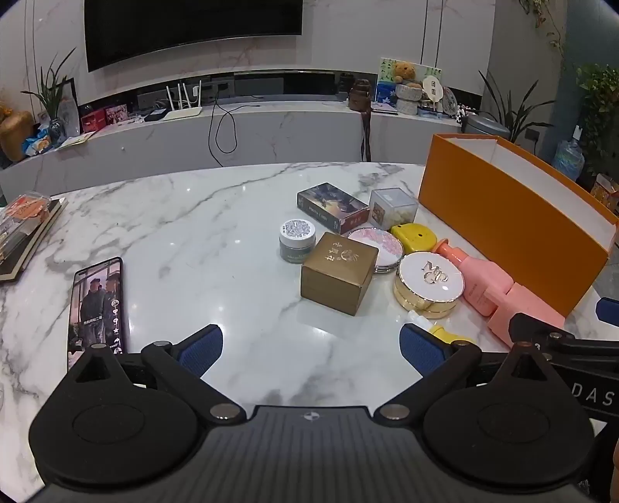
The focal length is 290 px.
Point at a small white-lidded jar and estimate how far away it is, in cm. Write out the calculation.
Pixel: (297, 233)
Opposite edges: (297, 218), (297, 263)
Span in pixels = 263 - 218 = 45 px
Real span ≈ 5.0 cm
Distance from the camera = focal length · real span / span in pixels = 290 · 5.0 / 45 = 32.2 cm
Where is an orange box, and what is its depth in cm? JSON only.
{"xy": [523, 213], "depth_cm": 27.0}
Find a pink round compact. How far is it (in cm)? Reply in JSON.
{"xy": [390, 248], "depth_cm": 32.6}
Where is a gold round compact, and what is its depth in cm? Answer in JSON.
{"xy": [428, 285], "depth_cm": 26.5}
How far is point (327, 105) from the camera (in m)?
1.367
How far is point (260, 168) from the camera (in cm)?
51.0
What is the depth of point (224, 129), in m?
1.253
